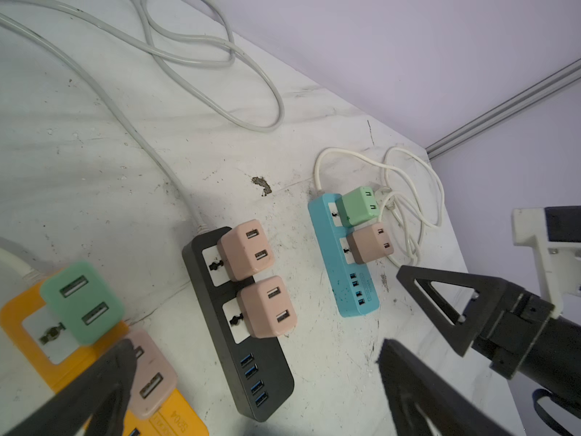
**Question:** If this photo were rotated 90 degrees clockwise, would the orange strip at (8, 317) end up above or below the black strip at (277, 377)?
(A) below
(B) above
**Answer:** (B)

**Question:** For an observer way out past the orange strip at (8, 317) and the black strip at (277, 377), facing the camera, which would be the background object, the black strip at (277, 377) or the orange strip at (8, 317)?
(A) the black strip
(B) the orange strip
**Answer:** (B)

**Question:** If I crop a thin strip at a time from the left side, which of the black strip at (277, 377) or the orange strip at (8, 317) stays in the picture longer?
(A) the black strip
(B) the orange strip
**Answer:** (A)

